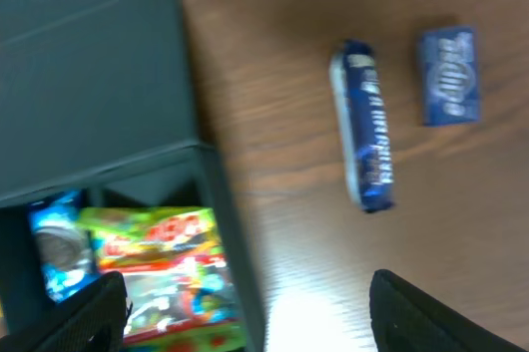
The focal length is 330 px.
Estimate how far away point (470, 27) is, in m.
0.256
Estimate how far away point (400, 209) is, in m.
0.291
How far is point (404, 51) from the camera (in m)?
0.284
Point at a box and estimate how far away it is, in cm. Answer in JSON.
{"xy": [90, 130], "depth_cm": 25.7}
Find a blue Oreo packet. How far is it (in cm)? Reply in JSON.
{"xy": [447, 44], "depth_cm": 25.8}
